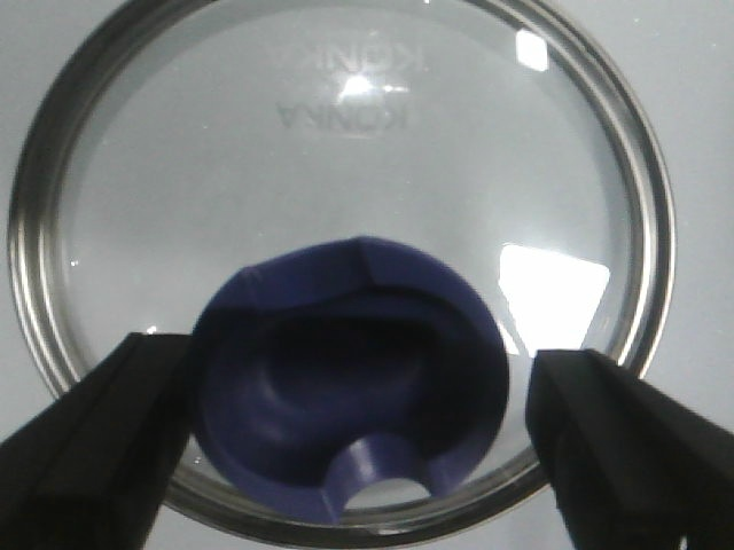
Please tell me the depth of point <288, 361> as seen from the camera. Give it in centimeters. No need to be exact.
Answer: 11 cm.
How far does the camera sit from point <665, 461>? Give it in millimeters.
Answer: 75 mm.
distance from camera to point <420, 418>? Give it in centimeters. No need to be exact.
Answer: 11 cm.
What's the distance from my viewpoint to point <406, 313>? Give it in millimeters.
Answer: 105 mm.
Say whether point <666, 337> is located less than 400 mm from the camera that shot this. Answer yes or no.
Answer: Yes.
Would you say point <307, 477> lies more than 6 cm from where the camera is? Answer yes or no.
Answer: Yes.
